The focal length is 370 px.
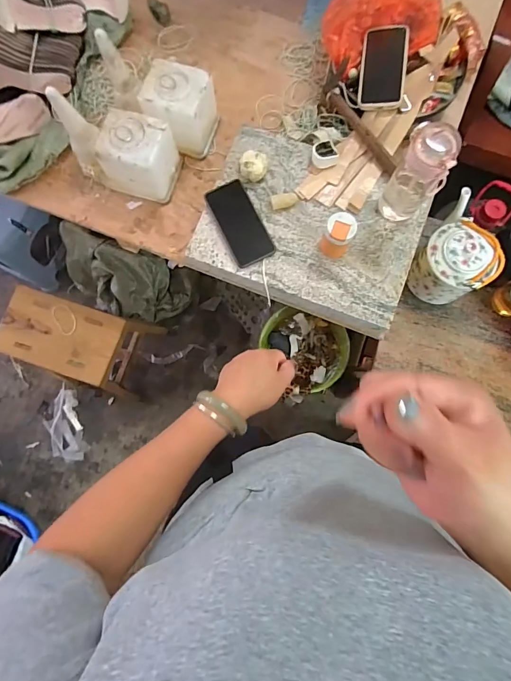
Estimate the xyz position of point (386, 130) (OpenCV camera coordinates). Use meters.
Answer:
(0.249, -0.401, 0.711)

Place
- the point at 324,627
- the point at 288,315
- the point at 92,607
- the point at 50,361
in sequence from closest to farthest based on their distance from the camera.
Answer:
the point at 324,627
the point at 92,607
the point at 50,361
the point at 288,315

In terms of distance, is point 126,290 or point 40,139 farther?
point 126,290

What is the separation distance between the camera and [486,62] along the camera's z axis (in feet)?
3.418

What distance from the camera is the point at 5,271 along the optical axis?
1.463 metres

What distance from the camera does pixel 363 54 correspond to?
0.723 m

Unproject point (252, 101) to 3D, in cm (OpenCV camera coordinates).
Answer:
(-0.6, -52.0, 80.6)

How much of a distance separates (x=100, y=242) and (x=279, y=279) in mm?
857

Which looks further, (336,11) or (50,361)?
(50,361)

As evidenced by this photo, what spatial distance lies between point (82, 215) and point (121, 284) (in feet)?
1.892

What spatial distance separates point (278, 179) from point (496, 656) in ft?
2.346

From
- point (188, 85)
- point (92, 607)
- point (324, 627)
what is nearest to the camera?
point (324, 627)

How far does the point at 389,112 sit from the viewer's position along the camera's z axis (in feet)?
2.305

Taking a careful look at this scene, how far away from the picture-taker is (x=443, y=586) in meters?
0.202

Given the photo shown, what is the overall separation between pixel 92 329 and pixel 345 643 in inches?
38.59

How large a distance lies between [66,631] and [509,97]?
1.589 metres

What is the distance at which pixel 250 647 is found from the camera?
0.172 m

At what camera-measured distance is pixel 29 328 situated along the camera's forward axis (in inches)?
39.72

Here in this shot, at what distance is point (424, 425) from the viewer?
0.596ft

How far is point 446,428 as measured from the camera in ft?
0.603

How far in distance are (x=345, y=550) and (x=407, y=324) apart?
0.813 meters

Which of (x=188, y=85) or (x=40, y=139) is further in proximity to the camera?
(x=40, y=139)

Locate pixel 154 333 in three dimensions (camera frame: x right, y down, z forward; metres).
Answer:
(-0.378, -0.026, 1.398)
